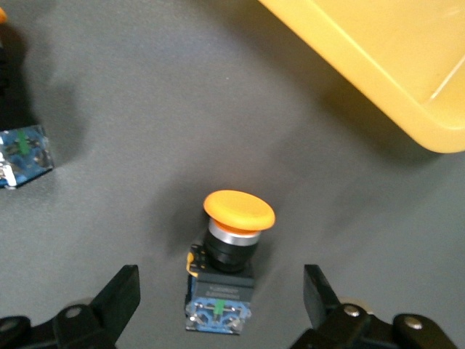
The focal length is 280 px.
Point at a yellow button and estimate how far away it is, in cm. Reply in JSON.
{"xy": [237, 210], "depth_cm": 14.5}
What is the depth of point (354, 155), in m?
0.17
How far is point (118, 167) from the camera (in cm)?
15.7
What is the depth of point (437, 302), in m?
0.22
